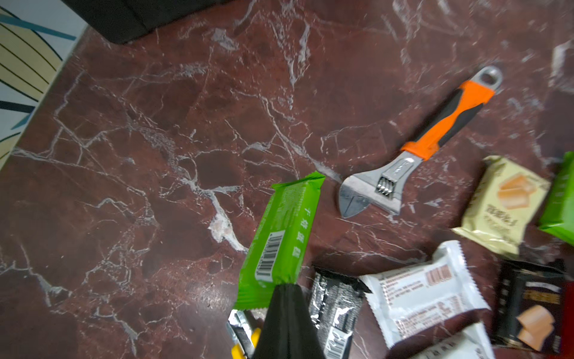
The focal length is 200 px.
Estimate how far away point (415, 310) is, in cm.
16.8
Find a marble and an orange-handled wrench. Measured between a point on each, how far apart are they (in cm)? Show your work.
Marble: at (262, 92), depth ≈ 20.6 cm
Orange-handled wrench: at (475, 91), depth ≈ 19.0 cm
Difference across the image ≈ 20.4 cm
Depth difference = 20.6 − 19.0 = 1.6 cm
Distance = √(difference across the image² + depth difference²) = √(20.4² + 1.6²) = 20.5 cm
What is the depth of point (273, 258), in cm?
10.4
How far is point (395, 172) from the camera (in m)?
0.19
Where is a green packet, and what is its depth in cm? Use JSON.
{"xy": [273, 259], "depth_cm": 10.4}
